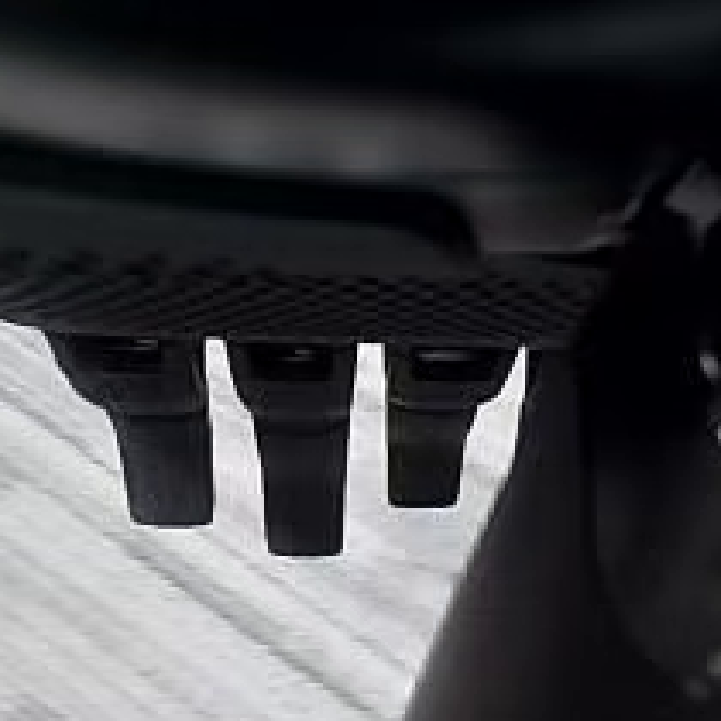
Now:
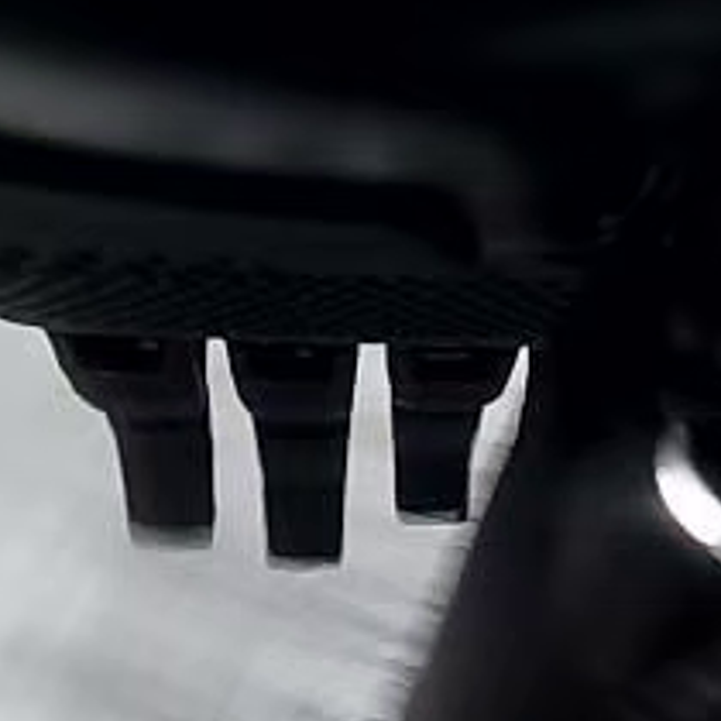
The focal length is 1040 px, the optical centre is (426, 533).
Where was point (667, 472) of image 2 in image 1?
moved
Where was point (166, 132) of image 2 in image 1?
on the gripper
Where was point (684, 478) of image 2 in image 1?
moved
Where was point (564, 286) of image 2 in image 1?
on the gripper
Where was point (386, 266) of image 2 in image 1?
on the gripper
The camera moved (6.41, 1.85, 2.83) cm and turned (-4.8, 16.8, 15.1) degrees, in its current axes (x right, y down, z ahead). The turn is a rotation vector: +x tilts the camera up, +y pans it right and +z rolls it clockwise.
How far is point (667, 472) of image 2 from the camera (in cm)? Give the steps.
Same point in image 1: it moved, so can't triangulate
Depth by eye ~ 6.1 cm
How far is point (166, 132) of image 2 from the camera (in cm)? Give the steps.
Same point in image 1: it moves with the camera, so can't triangulate
Depth by eye ~ 5.5 cm
